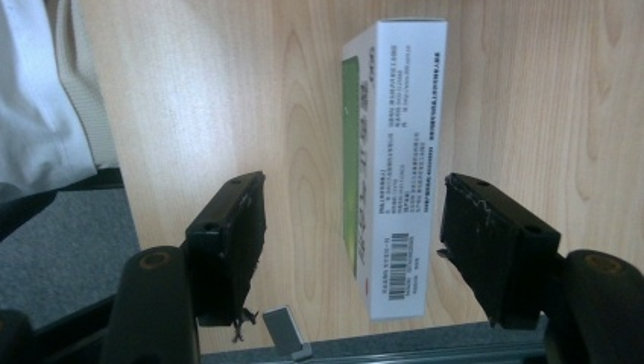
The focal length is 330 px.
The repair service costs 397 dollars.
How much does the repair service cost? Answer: The repair service costs 397 dollars.
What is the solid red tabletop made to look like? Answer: It's not red; it's light wood grain.
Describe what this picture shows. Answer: A white and green box with printed text and a barcode sits on a wooden surface between two black gripper fingers.
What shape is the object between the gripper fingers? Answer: A long rectangular box.
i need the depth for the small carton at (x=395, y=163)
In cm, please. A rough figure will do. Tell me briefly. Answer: From where the picture was taken, the small carton at (x=395, y=163) is about 13cm away.
